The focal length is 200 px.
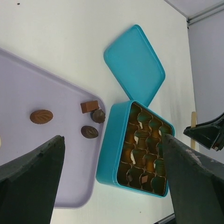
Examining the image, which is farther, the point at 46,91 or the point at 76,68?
the point at 76,68

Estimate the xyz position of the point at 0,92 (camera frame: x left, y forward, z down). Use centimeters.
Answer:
(17.0, 31.0, -3.0)

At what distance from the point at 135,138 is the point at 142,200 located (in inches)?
6.68

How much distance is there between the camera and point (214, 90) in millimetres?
802

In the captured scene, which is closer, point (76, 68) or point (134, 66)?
point (76, 68)

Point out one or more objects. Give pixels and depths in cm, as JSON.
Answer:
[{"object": "purple tray", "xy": [8, 84], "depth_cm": 31.8}]

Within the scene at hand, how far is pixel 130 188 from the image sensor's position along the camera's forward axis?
0.39 metres

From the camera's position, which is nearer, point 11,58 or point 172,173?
point 172,173

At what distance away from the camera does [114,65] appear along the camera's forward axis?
489 mm

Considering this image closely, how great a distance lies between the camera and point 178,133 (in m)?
0.66

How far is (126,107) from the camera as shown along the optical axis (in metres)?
0.42

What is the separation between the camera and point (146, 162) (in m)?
0.46

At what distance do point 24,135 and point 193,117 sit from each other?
1.742ft

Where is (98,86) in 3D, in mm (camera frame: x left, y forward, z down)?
(30, 447, -56)

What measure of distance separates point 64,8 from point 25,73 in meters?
0.17

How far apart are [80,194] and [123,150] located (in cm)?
12.0

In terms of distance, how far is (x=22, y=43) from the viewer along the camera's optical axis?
34.2cm

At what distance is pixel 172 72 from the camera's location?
2.225 feet
